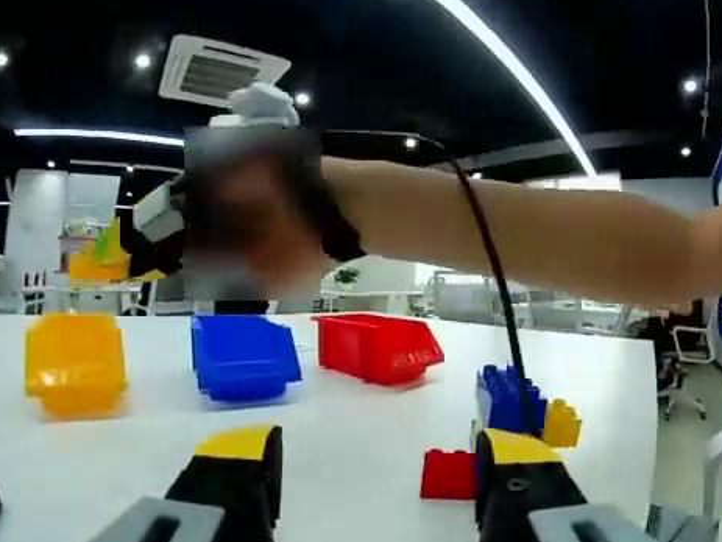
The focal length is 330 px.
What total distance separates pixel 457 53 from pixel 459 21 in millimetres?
790

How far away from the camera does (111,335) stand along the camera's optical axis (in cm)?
27.2

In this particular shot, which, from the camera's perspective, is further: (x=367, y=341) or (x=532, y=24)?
(x=532, y=24)

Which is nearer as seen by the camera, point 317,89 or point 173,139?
point 317,89

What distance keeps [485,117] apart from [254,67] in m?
2.611

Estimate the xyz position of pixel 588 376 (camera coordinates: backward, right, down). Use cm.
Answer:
(-40.5, 35.4, 16.1)

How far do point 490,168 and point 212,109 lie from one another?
392.5 cm

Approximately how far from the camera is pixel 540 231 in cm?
17.1

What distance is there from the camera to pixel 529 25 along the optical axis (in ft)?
5.702

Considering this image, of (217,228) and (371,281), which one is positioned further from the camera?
(371,281)

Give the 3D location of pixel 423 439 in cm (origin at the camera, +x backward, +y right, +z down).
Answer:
(-25.6, 5.4, 14.6)

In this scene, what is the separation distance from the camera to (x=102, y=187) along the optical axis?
3.023 m

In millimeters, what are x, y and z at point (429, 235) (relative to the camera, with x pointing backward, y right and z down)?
(-192, 41, -21)

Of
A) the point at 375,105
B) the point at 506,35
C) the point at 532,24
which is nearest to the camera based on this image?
the point at 532,24

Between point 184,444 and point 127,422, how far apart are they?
0.072 m

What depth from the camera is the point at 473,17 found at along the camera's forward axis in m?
1.520

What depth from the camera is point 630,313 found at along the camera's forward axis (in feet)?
3.986

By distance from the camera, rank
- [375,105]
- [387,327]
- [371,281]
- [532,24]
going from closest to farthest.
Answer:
[387,327] → [532,24] → [375,105] → [371,281]

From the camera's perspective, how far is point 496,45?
175.7 centimetres

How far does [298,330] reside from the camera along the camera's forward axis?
33.37 inches

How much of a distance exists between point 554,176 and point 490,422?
17.335ft

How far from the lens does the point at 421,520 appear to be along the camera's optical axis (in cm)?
14.6

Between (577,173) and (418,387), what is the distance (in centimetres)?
508.2
